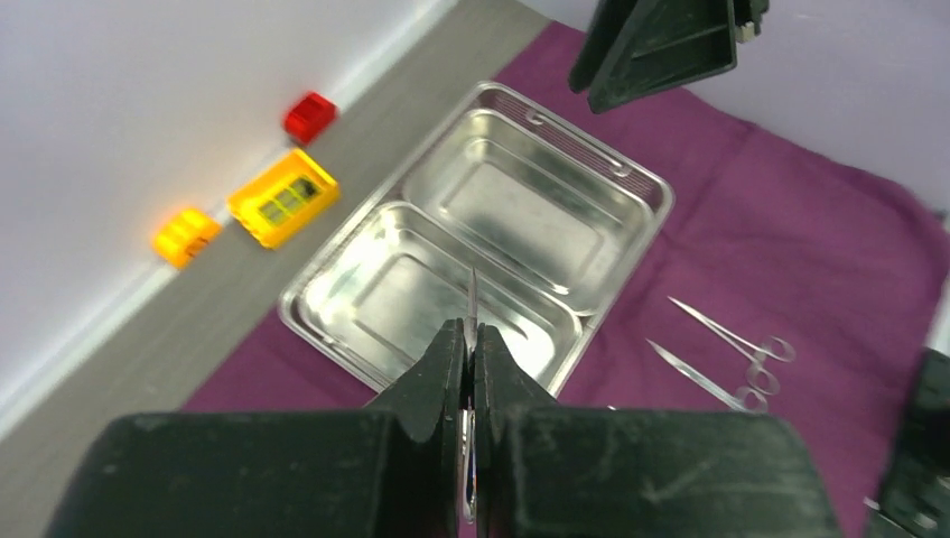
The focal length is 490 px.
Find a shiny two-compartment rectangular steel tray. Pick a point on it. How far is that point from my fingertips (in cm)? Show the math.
Where the fingertips would meet: pixel (466, 330), depth ≈ 14.9 cm
Shiny two-compartment rectangular steel tray: pixel (519, 202), depth ≈ 56.4 cm
Ahead = object depth − fingertip depth = 56.4 − 14.9 = 41.5 cm
Right of the fingertips ≈ 5.4 cm
Down from the fingertips ≈ -9.9 cm
Total distance = √(ahead² + right² + down²) = √(41.5² + 5.4² + (-9.9)²) = 43.0 cm
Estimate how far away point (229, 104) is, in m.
0.489
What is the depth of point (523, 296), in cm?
50.5
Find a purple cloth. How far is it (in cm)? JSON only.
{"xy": [800, 249], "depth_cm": 57.6}
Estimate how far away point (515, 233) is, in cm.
54.9
